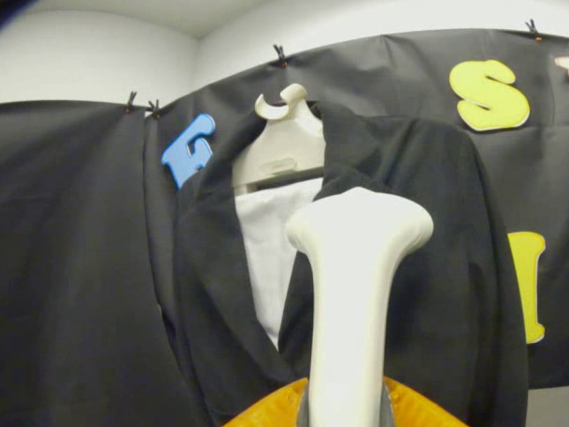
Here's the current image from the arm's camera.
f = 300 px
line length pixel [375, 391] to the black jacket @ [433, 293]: 16.6 cm
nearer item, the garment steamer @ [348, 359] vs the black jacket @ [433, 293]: The garment steamer
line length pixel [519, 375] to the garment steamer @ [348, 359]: 24.0 cm
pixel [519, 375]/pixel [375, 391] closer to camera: Pixel [375, 391]
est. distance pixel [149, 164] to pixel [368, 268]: 116.6 cm
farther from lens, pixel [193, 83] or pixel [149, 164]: Pixel [193, 83]
